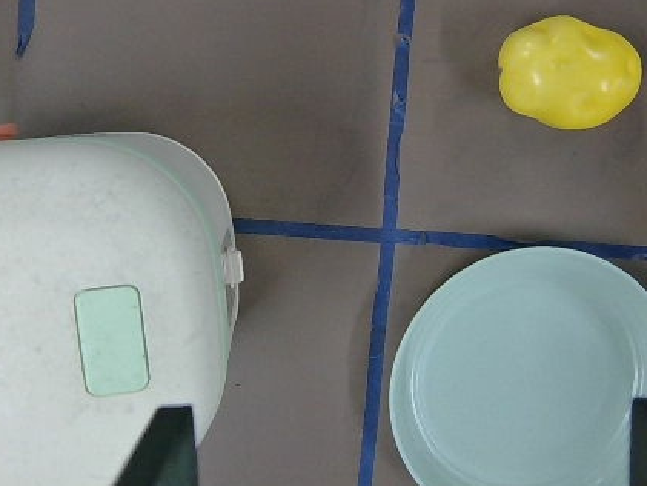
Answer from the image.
The green plate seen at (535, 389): still ahead of the fingertips after they advance 20 cm in the direction they face? (Y/N)
Y
The cooker: still ahead of the fingertips after they advance 20 cm in the direction they face? (Y/N)
N
What's the lateral misalignment of the cooker relative to the jaws? I need it in centimetres.
left by 14.5
